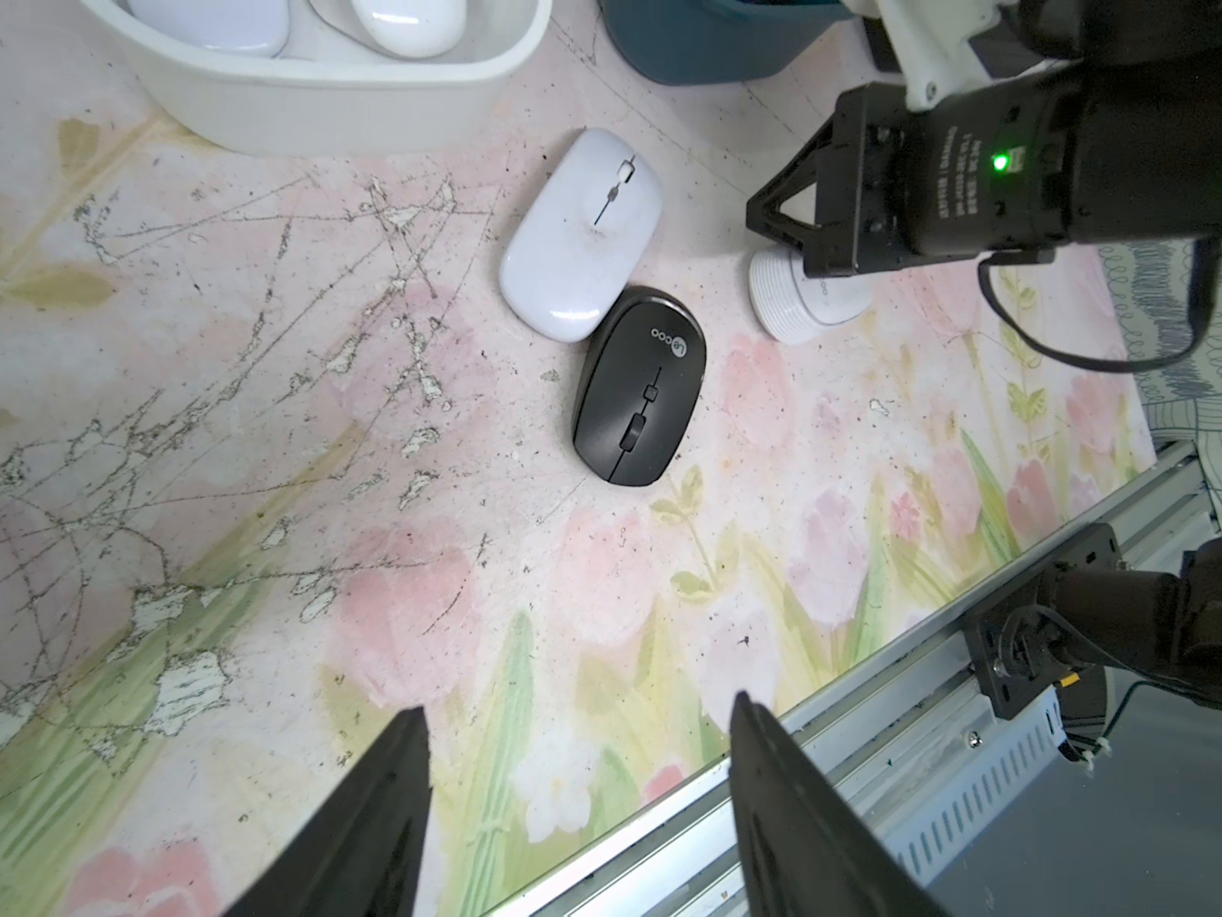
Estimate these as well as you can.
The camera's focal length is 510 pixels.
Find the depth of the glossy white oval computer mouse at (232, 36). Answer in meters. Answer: Maybe 0.201 m.
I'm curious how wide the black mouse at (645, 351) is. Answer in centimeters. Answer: That'd be about 5.8 cm.
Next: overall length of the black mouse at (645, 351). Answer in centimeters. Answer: Roughly 9.0 cm.
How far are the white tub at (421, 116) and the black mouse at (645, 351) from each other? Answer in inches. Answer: I'd say 5.2 in.
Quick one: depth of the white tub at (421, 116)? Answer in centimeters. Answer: Looks like 20.9 cm.
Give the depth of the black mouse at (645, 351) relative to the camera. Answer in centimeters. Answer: Looks like 24.4 cm.
